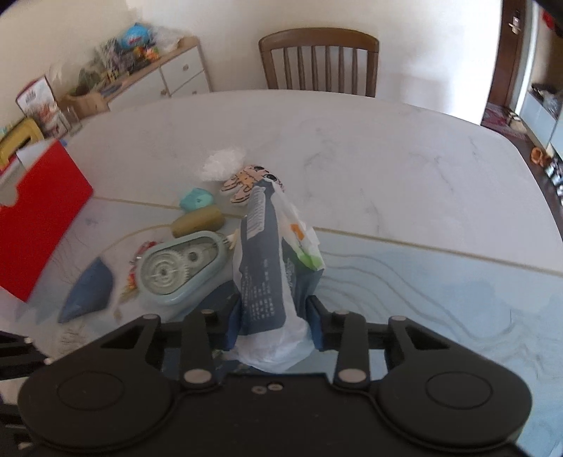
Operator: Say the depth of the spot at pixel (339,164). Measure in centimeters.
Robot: Around 28.2 centimeters.
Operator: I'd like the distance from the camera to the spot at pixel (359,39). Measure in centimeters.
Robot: Approximately 69.3 centimeters.
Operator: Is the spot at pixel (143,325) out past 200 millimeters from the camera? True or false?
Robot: false
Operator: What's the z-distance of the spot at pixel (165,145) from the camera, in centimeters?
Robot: It's roughly 37.0 centimeters from the lens.
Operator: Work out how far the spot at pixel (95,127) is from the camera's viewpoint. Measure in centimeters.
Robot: Roughly 52.8 centimeters.
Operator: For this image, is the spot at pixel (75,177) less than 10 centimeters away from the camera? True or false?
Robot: false
